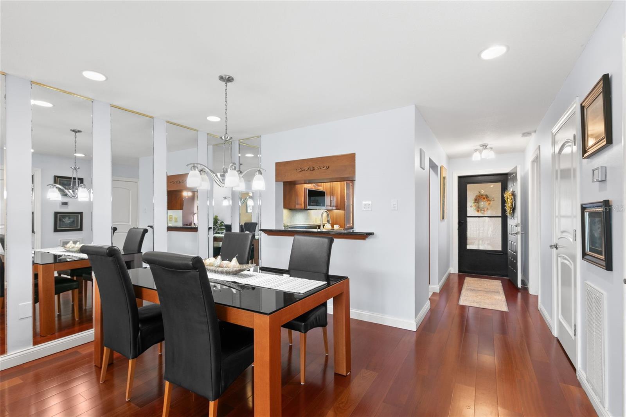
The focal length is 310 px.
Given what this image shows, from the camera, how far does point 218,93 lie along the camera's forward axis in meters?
3.00

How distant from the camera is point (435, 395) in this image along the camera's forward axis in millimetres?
2105

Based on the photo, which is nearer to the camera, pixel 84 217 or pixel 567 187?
pixel 567 187

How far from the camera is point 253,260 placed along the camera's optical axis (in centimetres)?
453

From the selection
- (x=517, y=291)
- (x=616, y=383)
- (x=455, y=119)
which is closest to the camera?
(x=616, y=383)

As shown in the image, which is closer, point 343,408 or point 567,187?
point 343,408

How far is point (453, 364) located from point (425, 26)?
99.0 inches

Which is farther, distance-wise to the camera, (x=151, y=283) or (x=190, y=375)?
(x=151, y=283)

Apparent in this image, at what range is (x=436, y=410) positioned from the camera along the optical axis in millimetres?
1936

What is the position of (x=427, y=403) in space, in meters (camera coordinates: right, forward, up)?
(0.74, 2.02, -1.26)

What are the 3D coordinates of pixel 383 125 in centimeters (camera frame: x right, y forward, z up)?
(80, 352, 94)

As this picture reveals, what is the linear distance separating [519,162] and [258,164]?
15.6 feet

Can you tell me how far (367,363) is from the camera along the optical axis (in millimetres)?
2543

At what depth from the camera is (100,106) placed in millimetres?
3225

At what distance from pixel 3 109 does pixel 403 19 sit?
10.5 feet

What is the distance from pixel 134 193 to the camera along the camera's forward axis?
11.6 ft

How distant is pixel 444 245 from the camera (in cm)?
557

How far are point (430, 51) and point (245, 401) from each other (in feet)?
8.90

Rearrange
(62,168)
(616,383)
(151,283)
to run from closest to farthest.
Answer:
(616,383) < (151,283) < (62,168)

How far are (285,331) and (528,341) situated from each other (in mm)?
2372

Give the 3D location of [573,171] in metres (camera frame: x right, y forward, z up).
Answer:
(2.02, 2.41, 0.28)

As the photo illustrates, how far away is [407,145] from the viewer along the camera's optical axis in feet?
11.0

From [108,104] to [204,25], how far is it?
202 centimetres
